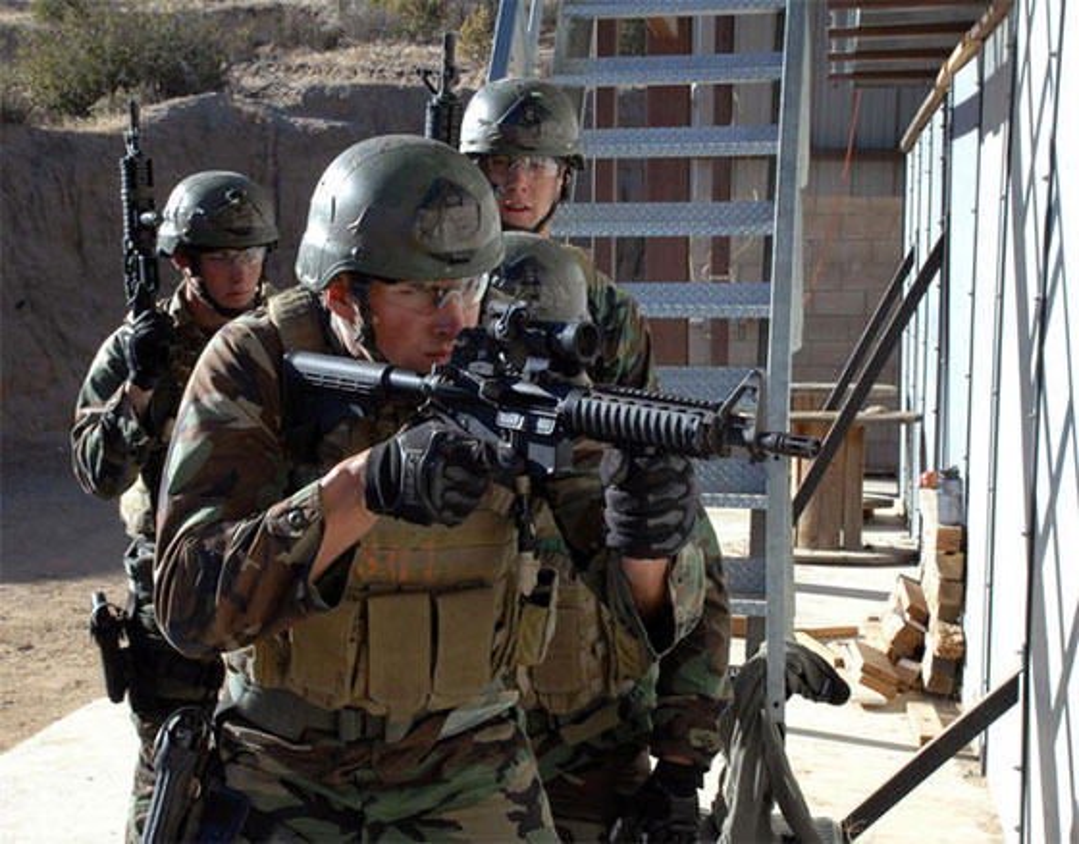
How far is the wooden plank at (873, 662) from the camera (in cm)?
662.9
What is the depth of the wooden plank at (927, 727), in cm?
604.3
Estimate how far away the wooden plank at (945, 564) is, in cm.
637.9
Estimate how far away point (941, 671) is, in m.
6.410
